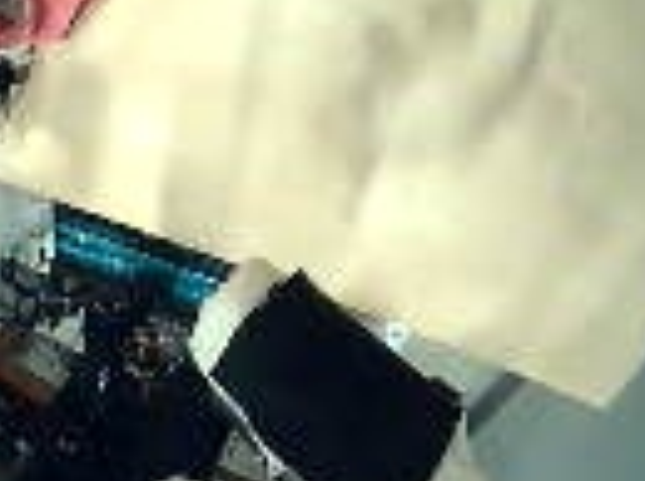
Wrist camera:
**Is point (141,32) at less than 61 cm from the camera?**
yes

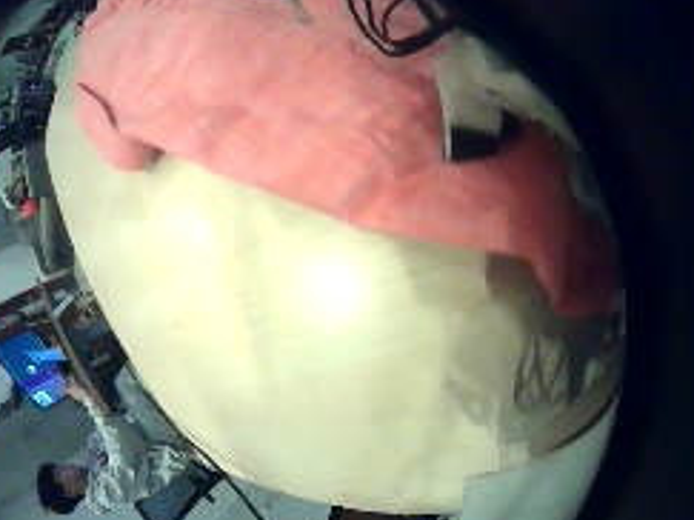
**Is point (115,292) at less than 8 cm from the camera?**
no

